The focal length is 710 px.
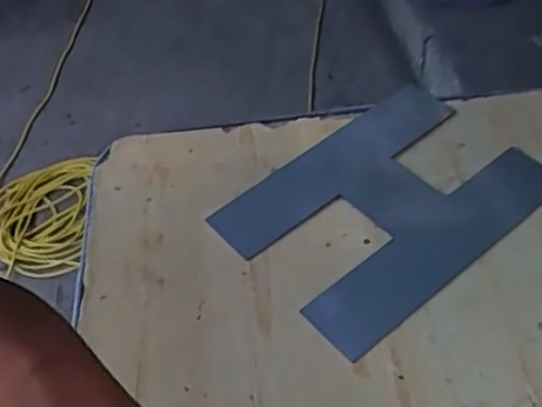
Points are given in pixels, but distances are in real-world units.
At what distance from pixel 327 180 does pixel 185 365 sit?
193 mm

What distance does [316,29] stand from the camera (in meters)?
1.759

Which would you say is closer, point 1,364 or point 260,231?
point 1,364

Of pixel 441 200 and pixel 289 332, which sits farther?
pixel 441 200

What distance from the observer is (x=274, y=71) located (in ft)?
5.840

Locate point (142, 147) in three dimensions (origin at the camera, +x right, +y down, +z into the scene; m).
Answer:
(-0.115, -0.050, 0.634)

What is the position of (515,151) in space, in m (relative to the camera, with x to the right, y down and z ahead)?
(0.205, -0.044, 0.586)

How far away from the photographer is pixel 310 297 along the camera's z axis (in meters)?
0.521

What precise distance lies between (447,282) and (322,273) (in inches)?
3.66

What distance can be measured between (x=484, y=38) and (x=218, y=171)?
94.3 centimetres

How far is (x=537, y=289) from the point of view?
1.653 feet

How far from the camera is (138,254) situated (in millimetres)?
567

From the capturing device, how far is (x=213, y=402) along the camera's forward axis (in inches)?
18.75

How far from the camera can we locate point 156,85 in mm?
1830

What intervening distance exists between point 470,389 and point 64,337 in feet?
1.006

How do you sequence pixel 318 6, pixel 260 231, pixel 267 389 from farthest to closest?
pixel 318 6 > pixel 260 231 > pixel 267 389

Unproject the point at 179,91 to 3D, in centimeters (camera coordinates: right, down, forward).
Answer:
(-23.7, -29.0, 182.8)

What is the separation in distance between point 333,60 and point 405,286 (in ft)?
4.244

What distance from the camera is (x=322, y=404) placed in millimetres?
467

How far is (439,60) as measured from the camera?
1487 mm

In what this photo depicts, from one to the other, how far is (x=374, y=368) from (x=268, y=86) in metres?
1.363

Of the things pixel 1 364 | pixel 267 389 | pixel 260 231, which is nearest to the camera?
pixel 1 364

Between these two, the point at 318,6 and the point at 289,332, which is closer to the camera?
the point at 289,332
